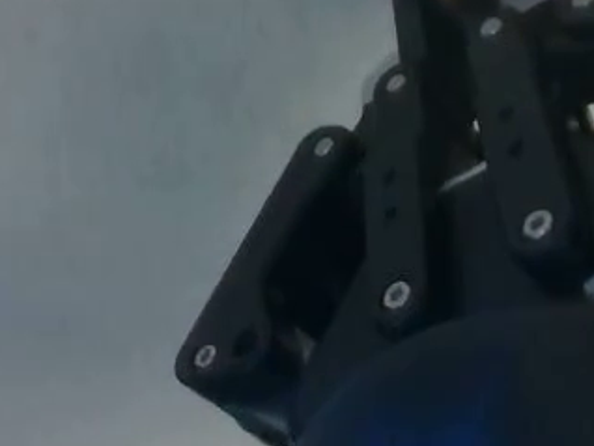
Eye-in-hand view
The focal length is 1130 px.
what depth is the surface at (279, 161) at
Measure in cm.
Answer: 34.4 cm, roughly.
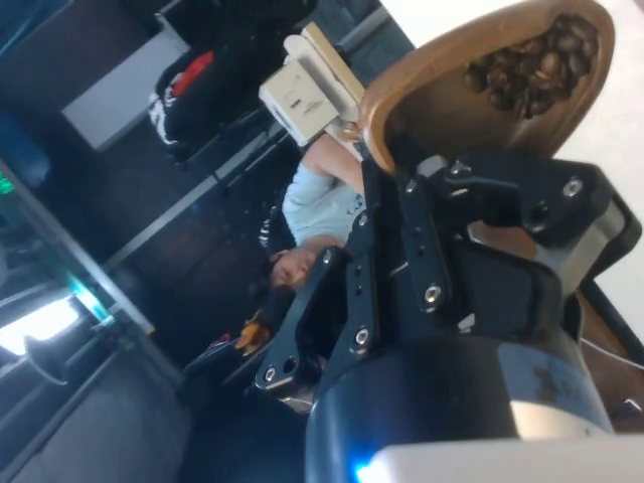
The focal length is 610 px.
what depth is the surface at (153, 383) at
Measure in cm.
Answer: 440.5 cm, roughly.
